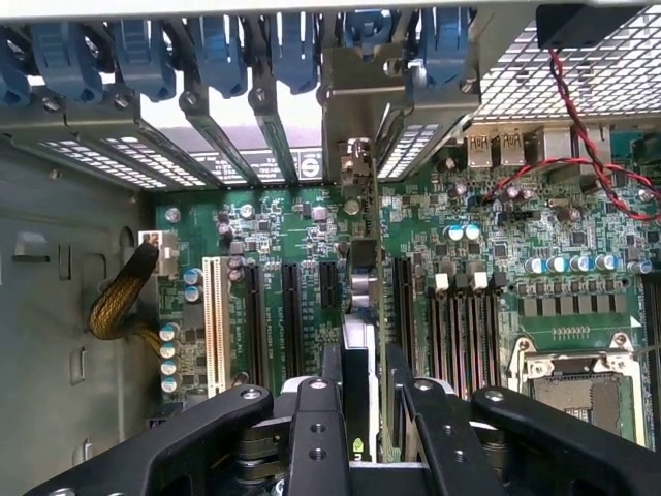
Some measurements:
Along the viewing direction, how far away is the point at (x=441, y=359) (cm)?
22.4

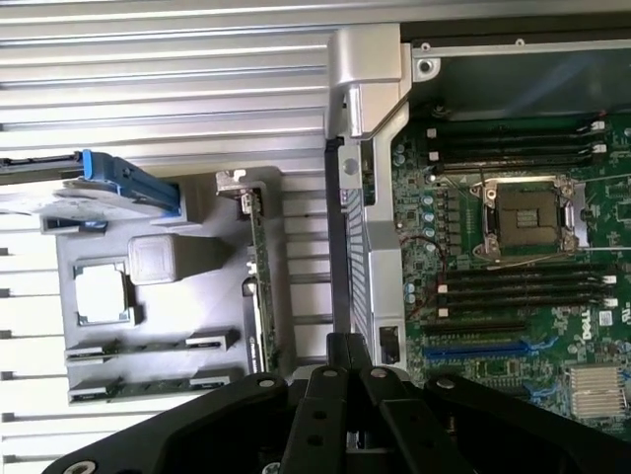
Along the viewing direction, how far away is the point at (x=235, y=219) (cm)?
36.7

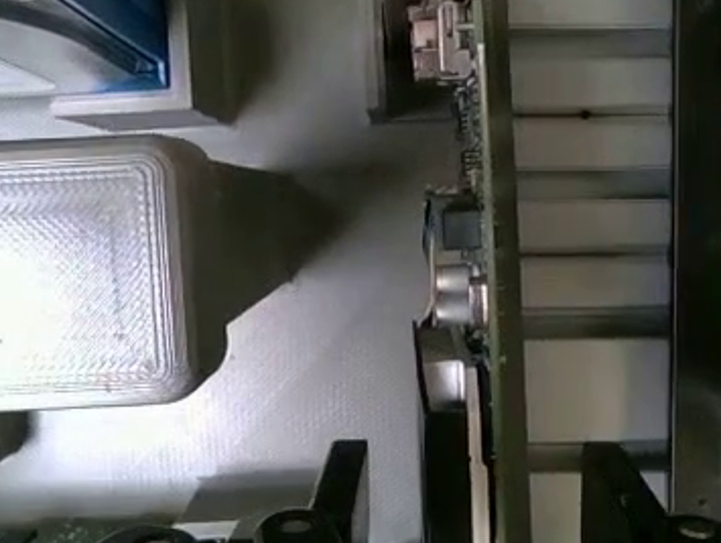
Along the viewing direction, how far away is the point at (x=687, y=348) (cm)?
20.8

